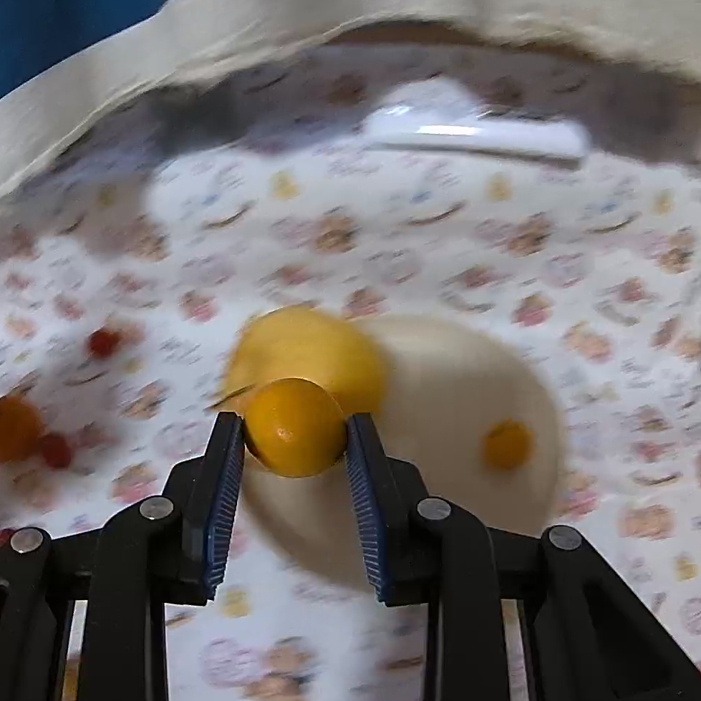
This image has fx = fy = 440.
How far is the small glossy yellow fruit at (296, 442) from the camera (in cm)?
12.3
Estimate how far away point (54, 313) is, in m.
0.376
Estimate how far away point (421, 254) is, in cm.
28.5
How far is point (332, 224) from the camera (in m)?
0.276
